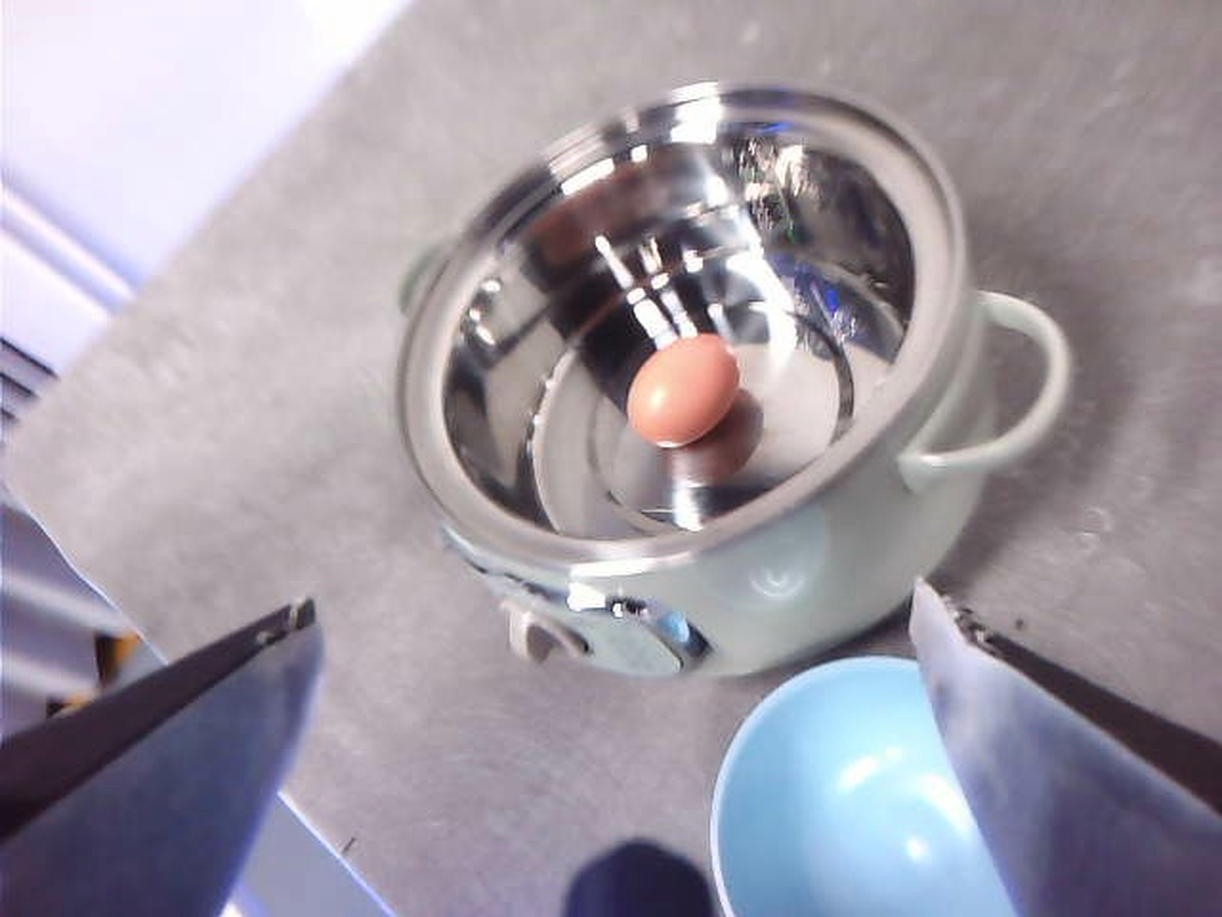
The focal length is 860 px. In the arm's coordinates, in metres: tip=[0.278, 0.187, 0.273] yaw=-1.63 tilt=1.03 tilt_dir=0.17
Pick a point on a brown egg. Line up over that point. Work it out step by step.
Brown egg: pixel (682, 388)
Going straight down, the gripper lands at: (845, 892)
Error right in the image ≈ -0.033 m
Error up in the image ≈ 0.187 m
Image right, in the arm's axes = (cos(yaw), sin(yaw)) = (cos(-1.63), sin(-1.63)) = (-0.059, -0.998)
Image up, in the arm's axes = (-sin(yaw), cos(yaw)) = (0.998, -0.059)
Move = error right × image right + error up × image up = -0.033 × (-0.059, -0.998) + 0.187 × (0.998, -0.059) = (0.189, 0.022) m
Target = tip + move = (0.278, 0.187) + (0.189, 0.022) = (0.467, 0.209) m
Length of the move = √(0.189² + 0.022²) = 0.190 m
Lined up already (within 0.02 m)? 0.190 ≥ 0.02, so no
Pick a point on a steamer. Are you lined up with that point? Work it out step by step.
Steamer: pixel (764, 574)
Going straight down, the gripper lands at: (845, 892)
Error right in the image ≈ -0.001 m
Error up in the image ≈ 0.081 m
Image right, in the arm's axes = (cos(yaw), sin(yaw)) = (cos(-1.63), sin(-1.63)) = (-0.059, -0.998)
Image up, in the arm's axes = (-sin(yaw), cos(yaw)) = (0.998, -0.059)
Move = error right × image right + error up × image up = -0.001 × (-0.059, -0.998) + 0.081 × (0.998, -0.059) = (0.081, -0.004) m
Target = tip + move = (0.278, 0.187) + (0.081, -0.004) = (0.359, 0.183) m
Length of the move = √(0.081² + (-0.004)²) = 0.081 m
Lined up (within 0.02 m)? 0.081 ≥ 0.02, so no
